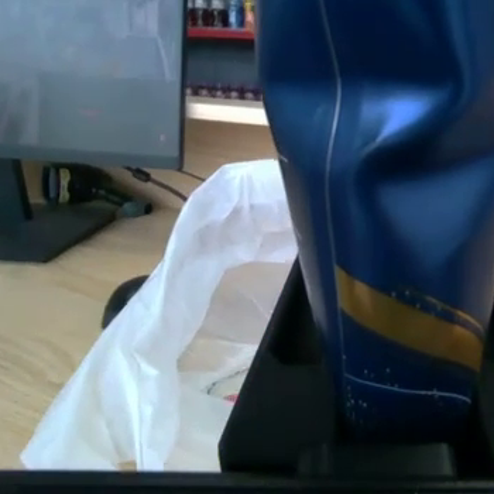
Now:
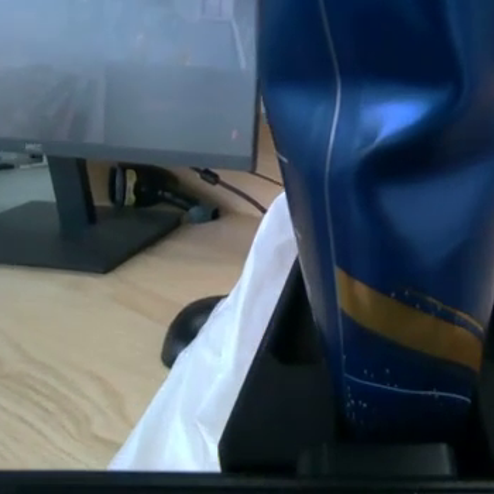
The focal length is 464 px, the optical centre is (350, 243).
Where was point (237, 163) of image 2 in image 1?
[165, 162]
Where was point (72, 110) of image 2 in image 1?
[7, 115]
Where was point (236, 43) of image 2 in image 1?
[161, 57]
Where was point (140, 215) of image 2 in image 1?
[75, 211]
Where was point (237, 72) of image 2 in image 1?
[163, 83]
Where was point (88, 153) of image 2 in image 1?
[21, 153]
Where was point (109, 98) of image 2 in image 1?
[43, 104]
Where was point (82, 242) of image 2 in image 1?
[21, 235]
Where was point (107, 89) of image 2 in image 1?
[42, 96]
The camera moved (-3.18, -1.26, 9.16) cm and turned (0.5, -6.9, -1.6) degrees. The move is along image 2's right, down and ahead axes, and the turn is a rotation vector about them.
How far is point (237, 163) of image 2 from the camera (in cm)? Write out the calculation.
Same point in image 1: (165, 162)
Lens distortion: small
Without the rotation = (165, 162) rotated by (-0.5, 6.9, 1.6) degrees = (229, 165)
Shift in x = 229 - 237 = -8 px, too small to triangulate
Depth ≈ 48.0 cm
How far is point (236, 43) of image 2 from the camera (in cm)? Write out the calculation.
Same point in image 1: (161, 57)
Lens distortion: small
Without the rotation = (161, 57) rotated by (-0.5, 6.9, 1.6) degrees = (229, 65)
Shift in y = 65 - 43 = 22 px
Pixels from centre = 65 - 243 = -178 px
Depth = (focal length × move down - pixels from centre × move ahead) / shift = (464 × (-1.26) - (-178) × 9.16) / 22 = (-584.64 - (-1630.48)) / 22 = 1045.84 / 22 = 47.5 cm
